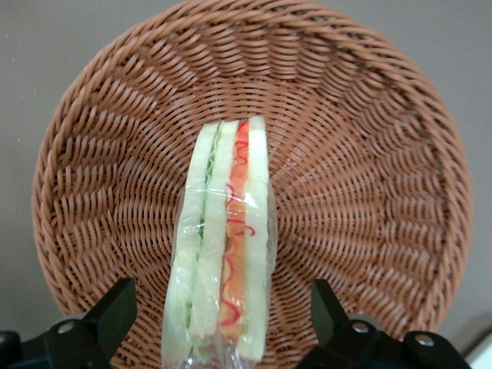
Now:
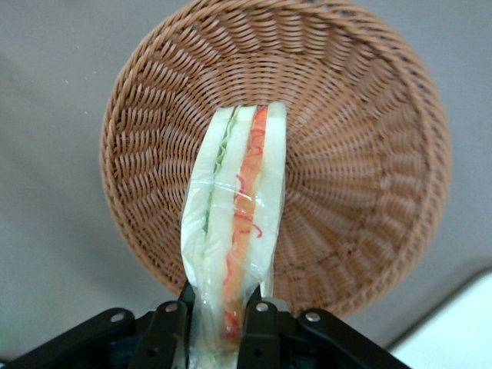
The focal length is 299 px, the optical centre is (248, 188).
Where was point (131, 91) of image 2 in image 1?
[82, 114]
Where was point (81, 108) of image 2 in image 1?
[13, 134]
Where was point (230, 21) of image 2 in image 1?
[213, 36]
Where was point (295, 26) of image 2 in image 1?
[291, 48]
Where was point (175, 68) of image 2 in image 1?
[141, 89]
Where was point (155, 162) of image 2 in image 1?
[110, 205]
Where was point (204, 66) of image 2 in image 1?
[178, 90]
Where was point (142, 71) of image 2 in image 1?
[98, 90]
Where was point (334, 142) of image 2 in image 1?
[331, 184]
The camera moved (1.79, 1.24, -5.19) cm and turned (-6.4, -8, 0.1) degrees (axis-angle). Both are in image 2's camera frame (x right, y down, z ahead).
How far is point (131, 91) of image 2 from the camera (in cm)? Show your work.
Match in image 1: (82, 114)
Lens distortion: small
Without the rotation = (82, 114) rotated by (6.4, 8, -0.1) degrees = (128, 84)
Shift in y = 84 - 91 = -7 px, too small to triangulate
Depth ~ 25.4 cm
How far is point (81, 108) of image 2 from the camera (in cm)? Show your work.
Match in image 1: (13, 134)
Lens distortion: small
Without the rotation = (13, 134) rotated by (6.4, 8, -0.1) degrees = (69, 106)
Shift in x = 69 - 81 = -12 px
Pixels from centre = 69 - 248 = -179 px
Depth = (focal length * move right - pixels from centre * move ahead) / shift = (299 * 1.79 - (-179) * (-5.19)) / (-12) = (535.21 - 929.01) / (-12) = -393.8 / (-12) = 32.8 cm
